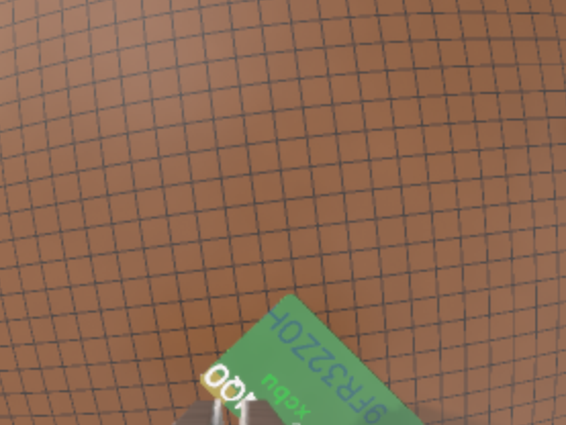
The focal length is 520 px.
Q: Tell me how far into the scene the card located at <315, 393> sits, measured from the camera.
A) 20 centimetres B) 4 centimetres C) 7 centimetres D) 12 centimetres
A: A
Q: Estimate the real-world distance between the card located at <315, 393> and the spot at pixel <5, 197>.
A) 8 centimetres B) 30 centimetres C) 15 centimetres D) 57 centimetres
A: C
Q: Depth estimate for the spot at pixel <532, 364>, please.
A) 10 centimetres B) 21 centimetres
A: B
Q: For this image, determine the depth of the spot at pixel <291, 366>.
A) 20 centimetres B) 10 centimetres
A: A
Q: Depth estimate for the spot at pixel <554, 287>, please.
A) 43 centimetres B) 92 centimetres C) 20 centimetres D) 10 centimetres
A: C
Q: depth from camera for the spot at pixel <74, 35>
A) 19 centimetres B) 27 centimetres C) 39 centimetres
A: A
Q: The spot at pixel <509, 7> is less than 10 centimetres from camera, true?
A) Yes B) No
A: B
